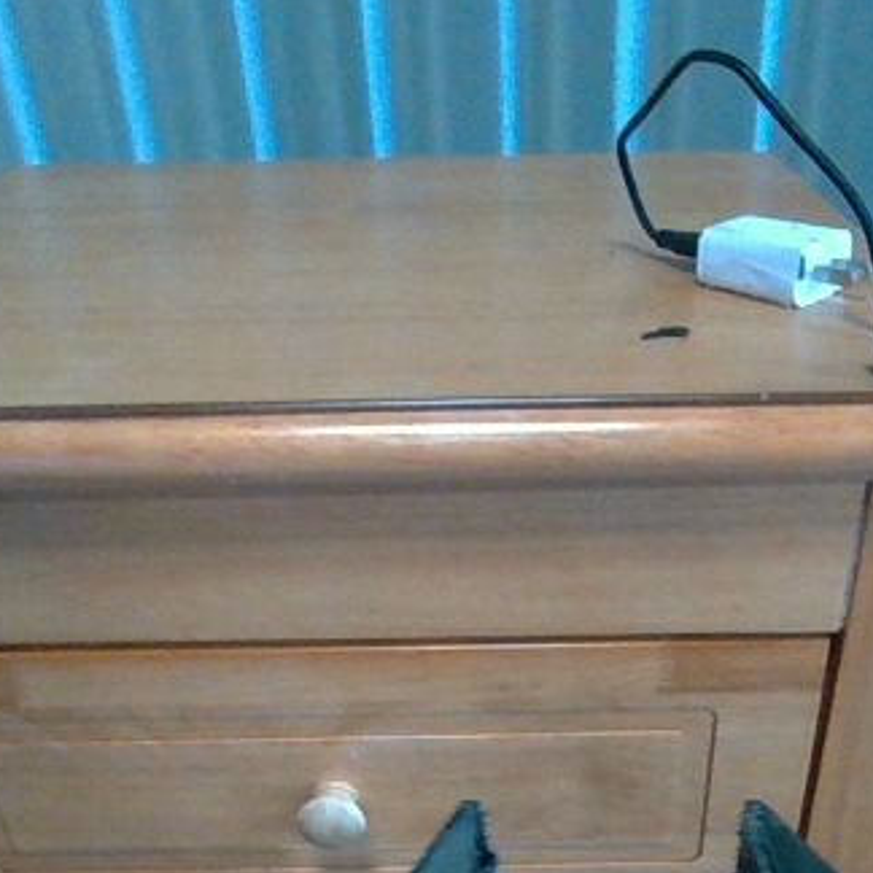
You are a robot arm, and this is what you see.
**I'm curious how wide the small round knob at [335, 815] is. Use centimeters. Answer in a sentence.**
A grasp on the small round knob at [335, 815] requires a jaw opening of about 2.5 cm.

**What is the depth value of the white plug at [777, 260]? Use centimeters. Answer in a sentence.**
In camera coordinates, the white plug at [777, 260] has a depth of 39.9 cm.

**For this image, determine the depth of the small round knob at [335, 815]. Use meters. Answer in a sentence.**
Relative to the camera, the small round knob at [335, 815] sits at a depth of 0.402 m.

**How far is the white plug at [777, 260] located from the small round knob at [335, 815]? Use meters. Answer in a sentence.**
Taking depth into account, the white plug at [777, 260] and the small round knob at [335, 815] are 0.265 m apart.

